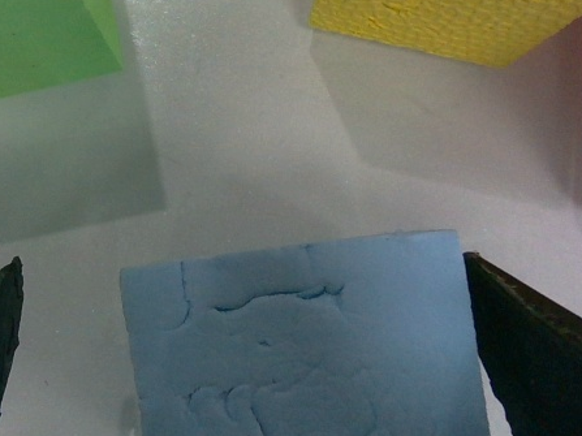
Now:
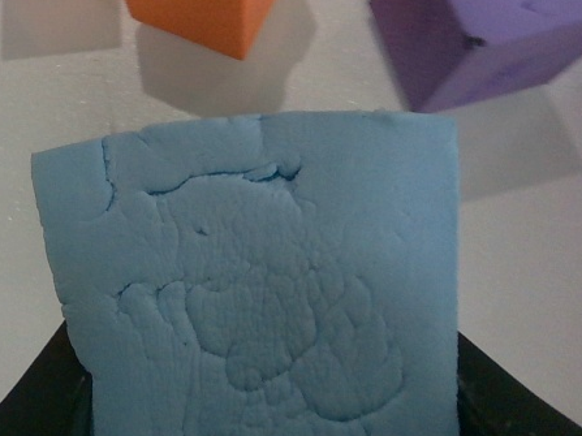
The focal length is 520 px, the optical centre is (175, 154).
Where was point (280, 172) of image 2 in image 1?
moved
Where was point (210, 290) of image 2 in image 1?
moved
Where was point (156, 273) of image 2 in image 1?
moved
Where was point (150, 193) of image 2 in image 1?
moved
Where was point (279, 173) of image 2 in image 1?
moved
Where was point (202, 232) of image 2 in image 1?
moved
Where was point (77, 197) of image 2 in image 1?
moved
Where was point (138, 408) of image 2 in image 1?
moved
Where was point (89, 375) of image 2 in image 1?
on the gripper
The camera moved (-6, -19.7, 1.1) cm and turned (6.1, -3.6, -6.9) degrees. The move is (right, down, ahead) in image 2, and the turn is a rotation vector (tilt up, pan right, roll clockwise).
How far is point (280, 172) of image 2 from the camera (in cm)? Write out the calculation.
In image 1: it moved, so can't triangulate
Estimated depth ≈ 6.9 cm
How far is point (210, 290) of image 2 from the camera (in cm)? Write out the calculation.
In image 1: it moved, so can't triangulate
Estimated depth ≈ 6.9 cm
